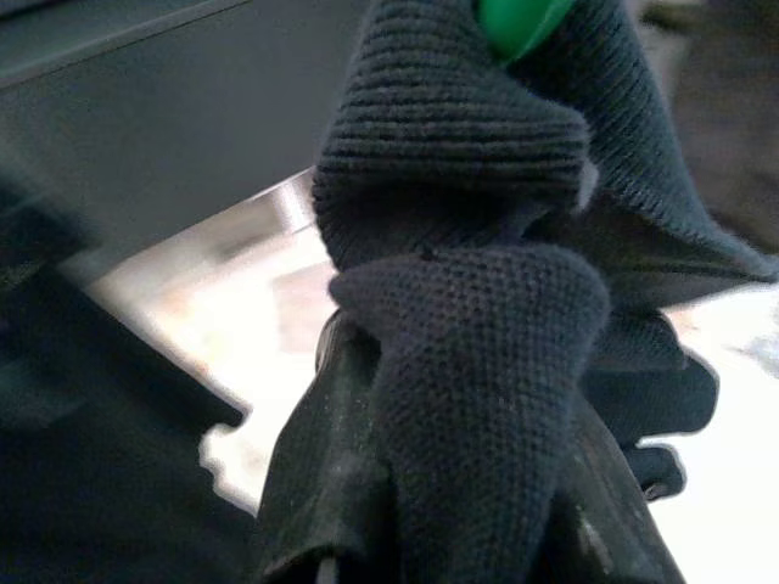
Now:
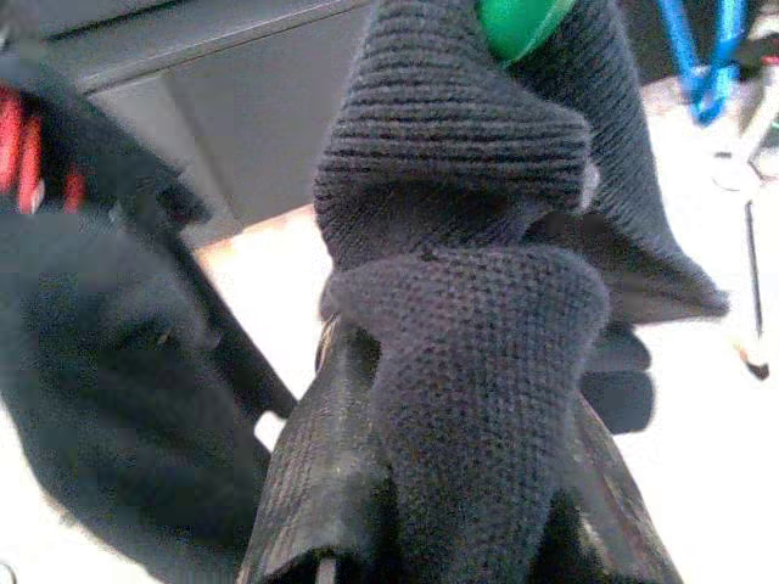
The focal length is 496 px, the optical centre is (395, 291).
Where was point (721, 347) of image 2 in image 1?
hidden
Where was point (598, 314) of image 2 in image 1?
on the gripper
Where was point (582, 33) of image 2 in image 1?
on the gripper
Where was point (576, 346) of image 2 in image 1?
on the gripper
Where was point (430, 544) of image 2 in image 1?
on the gripper
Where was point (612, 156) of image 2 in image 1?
on the gripper
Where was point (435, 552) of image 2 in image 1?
on the gripper
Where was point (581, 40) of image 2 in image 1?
on the gripper
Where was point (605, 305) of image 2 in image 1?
on the gripper
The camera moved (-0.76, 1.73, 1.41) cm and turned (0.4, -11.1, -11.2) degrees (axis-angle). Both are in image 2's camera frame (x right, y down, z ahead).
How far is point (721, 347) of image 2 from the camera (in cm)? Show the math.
Same point in image 1: hidden, so can't triangulate
Depth ~ 90.0 cm
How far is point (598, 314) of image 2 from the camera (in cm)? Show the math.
Same point in image 1: it moves with the camera, so can't triangulate
Depth ~ 5.9 cm
